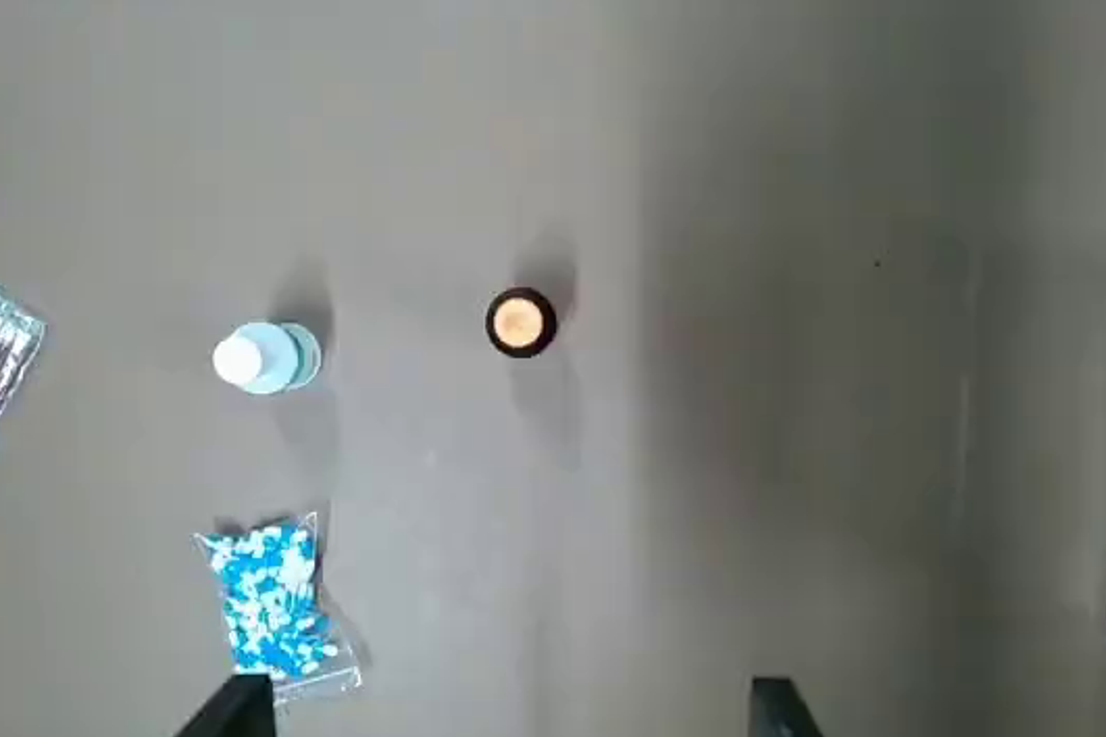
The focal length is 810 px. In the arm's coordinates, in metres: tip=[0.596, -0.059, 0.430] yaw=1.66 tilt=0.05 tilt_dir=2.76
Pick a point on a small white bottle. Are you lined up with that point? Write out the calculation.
Small white bottle: pixel (267, 359)
Where the gripper would land: (546, 446)
Gap right in the image: about -0.170 m
Gap up in the image: about 0.063 m
Image right, in the arm's axes = (cos(yaw), sin(yaw)) = (cos(1.66), sin(1.66)) = (-0.089, 0.996)
Image up, in the arm's axes = (-sin(yaw), cos(yaw)) = (-0.996, -0.089)
Move = gap right * image right + gap up * image up = -0.170 * (-0.089, 0.996) + 0.063 * (-0.996, -0.089) = (-0.048, -0.175) m
New position = tip + move = (0.596, -0.059) + (-0.048, -0.175) = (0.548, -0.234) m
Distance to move = sqrt((-0.048)^2 + (-0.175)^2) = 0.181 m
Lined up (within 0.02 m)? 0.181 >= 0.02, so no
